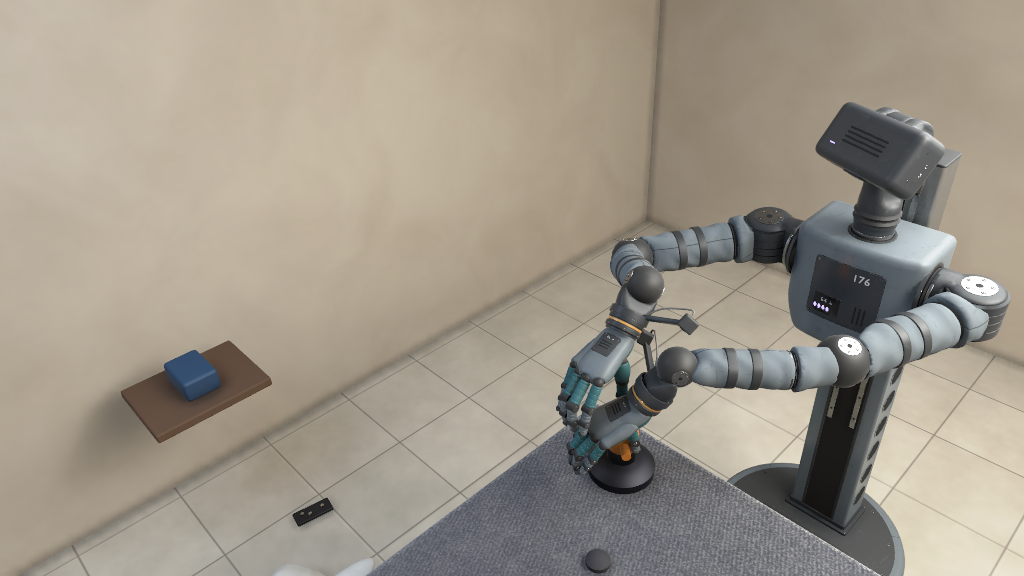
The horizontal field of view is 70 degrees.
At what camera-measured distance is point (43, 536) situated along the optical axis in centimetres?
202.8

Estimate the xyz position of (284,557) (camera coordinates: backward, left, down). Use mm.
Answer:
(-2034, 629, 745)

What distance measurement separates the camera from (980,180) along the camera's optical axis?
7.977 ft

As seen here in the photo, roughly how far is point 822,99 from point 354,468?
6.904ft

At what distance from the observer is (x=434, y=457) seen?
7.634ft

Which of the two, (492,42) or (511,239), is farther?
(511,239)

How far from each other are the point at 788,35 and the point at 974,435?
1.511 m

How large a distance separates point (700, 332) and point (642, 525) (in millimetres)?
1685

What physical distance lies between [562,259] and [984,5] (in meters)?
1.733

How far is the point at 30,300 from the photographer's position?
5.839ft

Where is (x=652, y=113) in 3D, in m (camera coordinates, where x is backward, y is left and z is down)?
(-3.295, -0.629, -0.782)

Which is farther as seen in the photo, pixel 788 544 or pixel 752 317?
pixel 752 317

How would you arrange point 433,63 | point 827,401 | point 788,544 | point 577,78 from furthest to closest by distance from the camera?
point 577,78 → point 433,63 → point 827,401 → point 788,544

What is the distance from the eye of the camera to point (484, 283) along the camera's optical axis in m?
2.927

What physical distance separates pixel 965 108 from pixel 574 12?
135.2 centimetres

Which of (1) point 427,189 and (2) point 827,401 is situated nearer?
(2) point 827,401

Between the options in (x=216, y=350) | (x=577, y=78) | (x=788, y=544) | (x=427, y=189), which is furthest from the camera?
(x=577, y=78)

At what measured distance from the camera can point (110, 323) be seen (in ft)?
6.356

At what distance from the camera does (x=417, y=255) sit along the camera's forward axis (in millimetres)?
2616

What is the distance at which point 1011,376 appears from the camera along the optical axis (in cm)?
253.4

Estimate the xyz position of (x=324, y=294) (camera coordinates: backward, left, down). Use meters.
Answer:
(-2.393, 0.610, 0.021)

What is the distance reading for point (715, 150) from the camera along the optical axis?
3.137 metres

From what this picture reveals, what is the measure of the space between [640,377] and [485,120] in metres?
1.656
